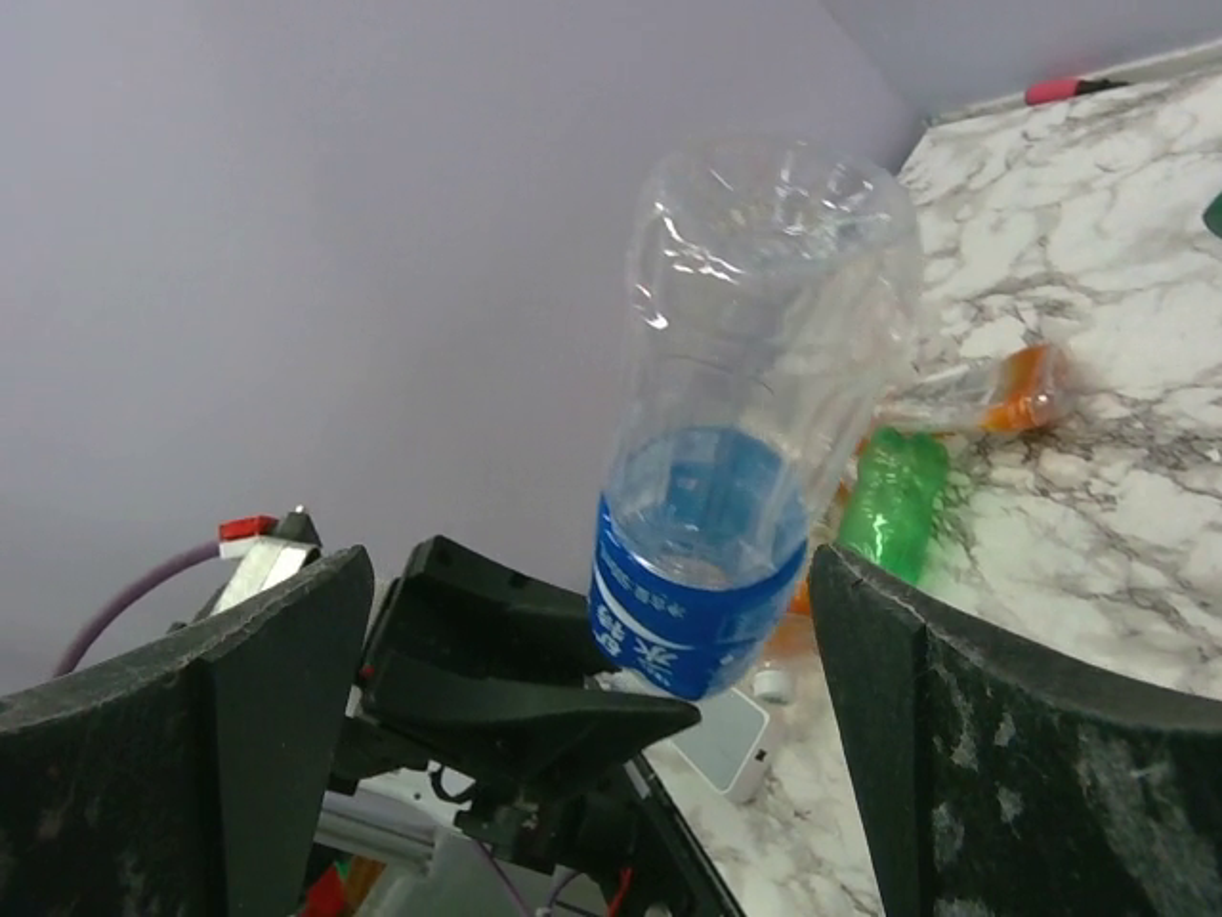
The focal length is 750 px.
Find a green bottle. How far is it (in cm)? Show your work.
Pixel: (902, 469)
Endpoints: (854, 490), (933, 513)
Size in the image = √((933 - 854)² + (513 - 490)²) = 82 px
Actual size ≈ 5.5 cm
Distance from the camera = focal length × actual size / size in the image = 750 × 5.5 / 82 = 50.3 cm
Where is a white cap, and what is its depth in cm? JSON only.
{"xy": [774, 686], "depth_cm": 52.3}
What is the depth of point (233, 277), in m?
0.668
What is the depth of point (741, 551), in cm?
19.4
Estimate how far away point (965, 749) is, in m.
0.081
